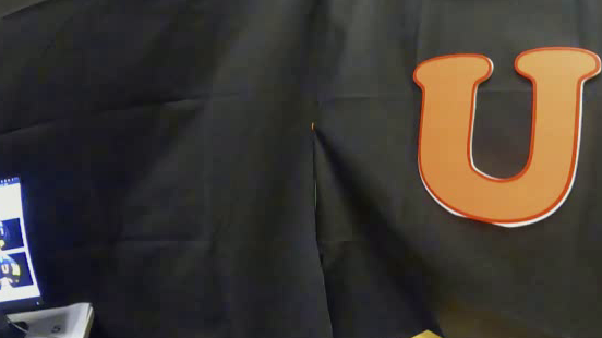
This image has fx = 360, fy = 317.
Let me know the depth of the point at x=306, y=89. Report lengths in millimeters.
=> I'd say 740 mm.
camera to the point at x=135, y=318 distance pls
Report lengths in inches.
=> 31.8 in or so.
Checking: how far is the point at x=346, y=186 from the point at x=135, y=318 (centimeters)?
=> Estimated: 69.9 cm.
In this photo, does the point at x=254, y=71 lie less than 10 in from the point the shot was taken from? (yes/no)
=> no
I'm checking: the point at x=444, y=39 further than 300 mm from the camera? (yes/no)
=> yes
